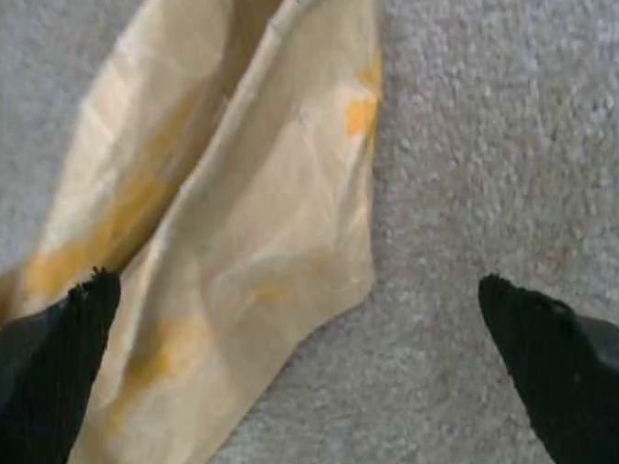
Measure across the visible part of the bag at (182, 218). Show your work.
Actual size ≈ 9.8 cm
Opposite edges: (67, 153), (345, 310)
Size in pixels = sqrt((345 - 67)^2 + (310 - 153)^2) = 319 px
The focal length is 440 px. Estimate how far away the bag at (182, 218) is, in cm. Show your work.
Distance = focal length * actual size / size in pixels = 440 * 9.8 / 319 = 13.5 cm
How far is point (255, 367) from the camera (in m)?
0.160
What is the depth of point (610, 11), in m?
0.136
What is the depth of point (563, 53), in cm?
14.0
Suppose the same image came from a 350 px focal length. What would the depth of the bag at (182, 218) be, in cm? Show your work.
Distance = focal length * actual size / size in pixels = 350 * 9.8 / 319 = 10.8 cm
